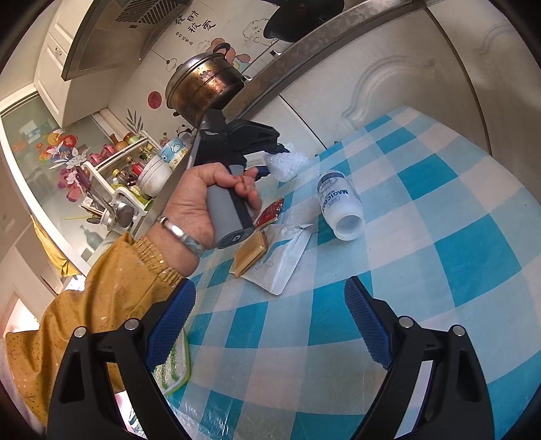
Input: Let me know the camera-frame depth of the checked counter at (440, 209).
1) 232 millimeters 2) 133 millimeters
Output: 2
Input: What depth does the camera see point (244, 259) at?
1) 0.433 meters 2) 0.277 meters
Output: 2
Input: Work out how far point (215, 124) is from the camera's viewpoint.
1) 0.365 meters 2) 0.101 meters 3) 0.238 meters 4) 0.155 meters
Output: 3
